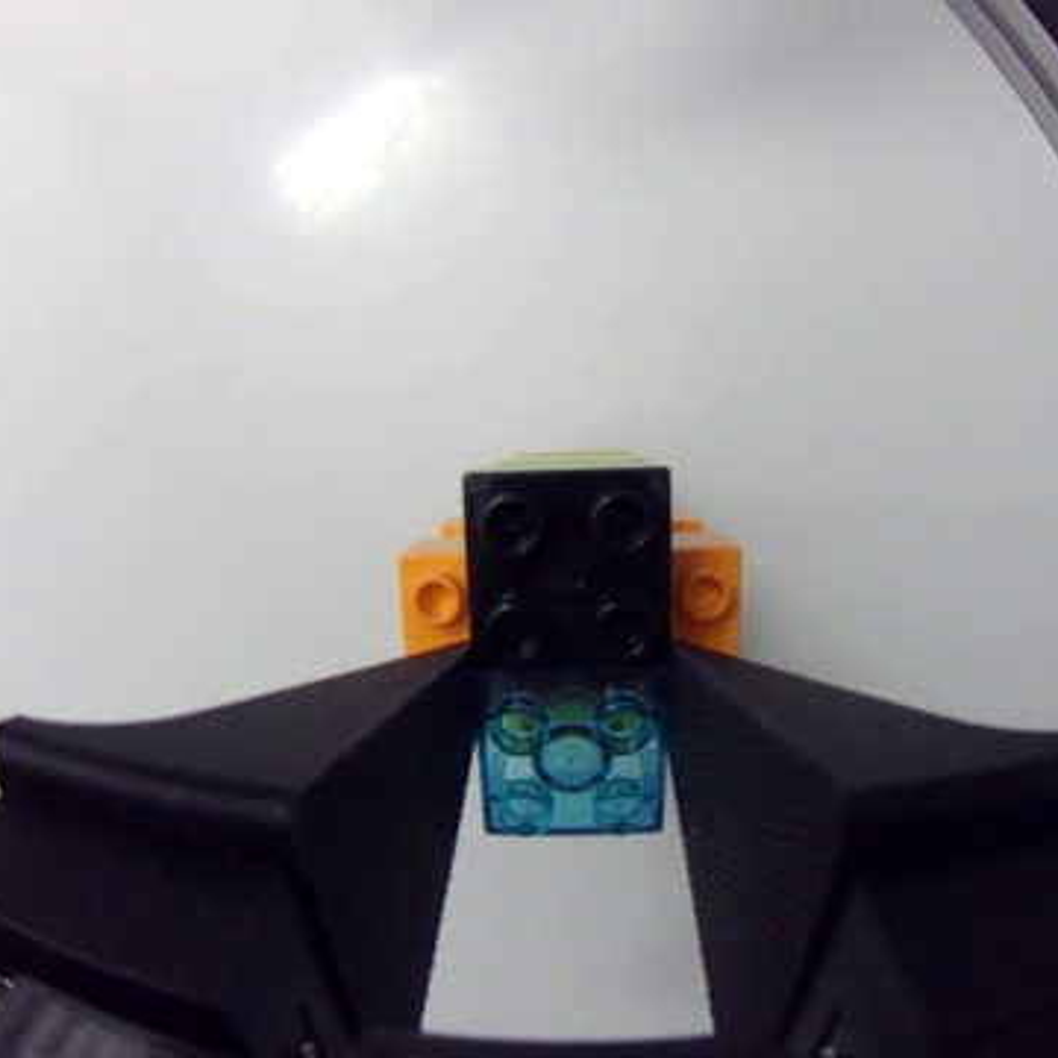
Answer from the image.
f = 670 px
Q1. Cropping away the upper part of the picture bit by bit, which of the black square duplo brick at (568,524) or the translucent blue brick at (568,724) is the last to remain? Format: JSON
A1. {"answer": "the translucent blue brick"}

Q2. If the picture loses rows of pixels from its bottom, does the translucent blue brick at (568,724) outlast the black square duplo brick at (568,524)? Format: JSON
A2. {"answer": "no"}

